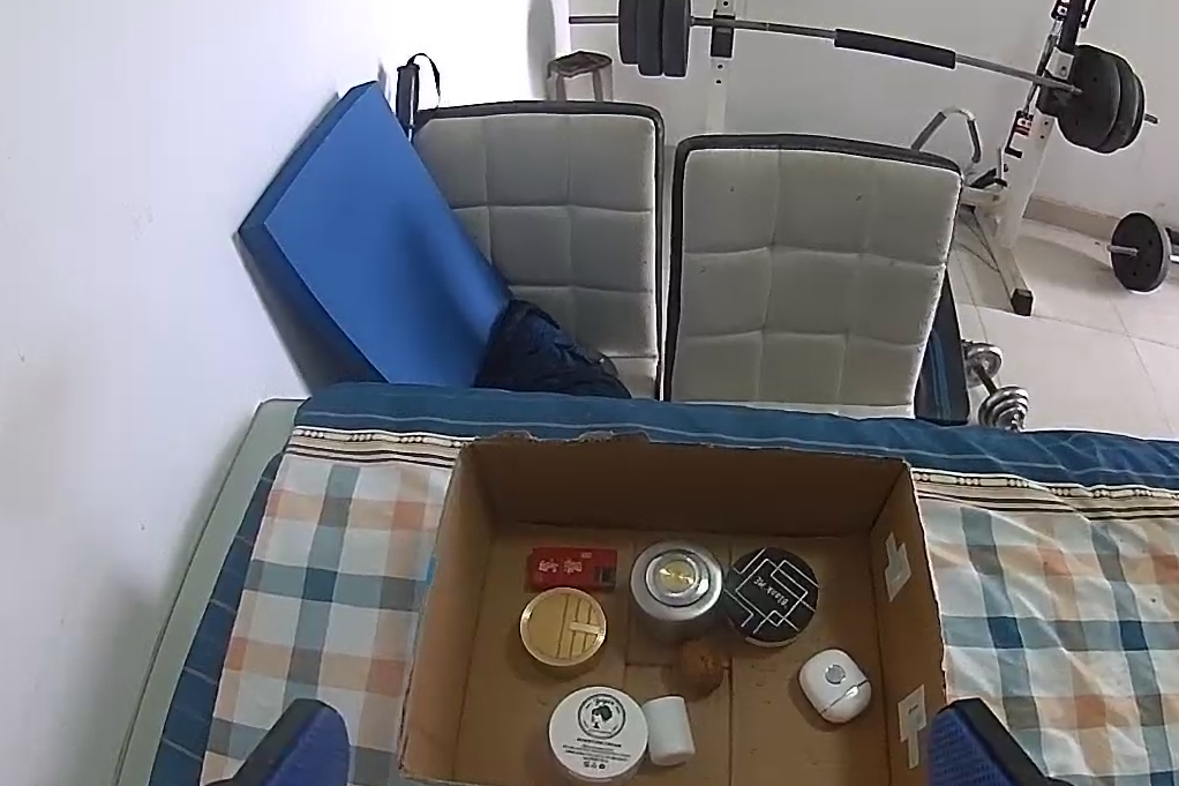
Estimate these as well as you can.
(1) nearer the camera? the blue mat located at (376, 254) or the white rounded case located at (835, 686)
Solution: white rounded case
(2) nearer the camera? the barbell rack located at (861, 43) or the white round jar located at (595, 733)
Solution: white round jar
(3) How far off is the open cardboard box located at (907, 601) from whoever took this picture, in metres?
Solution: 0.49
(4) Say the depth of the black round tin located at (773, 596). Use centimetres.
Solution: 53
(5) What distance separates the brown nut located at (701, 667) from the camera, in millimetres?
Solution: 519
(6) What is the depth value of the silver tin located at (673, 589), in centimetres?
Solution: 51
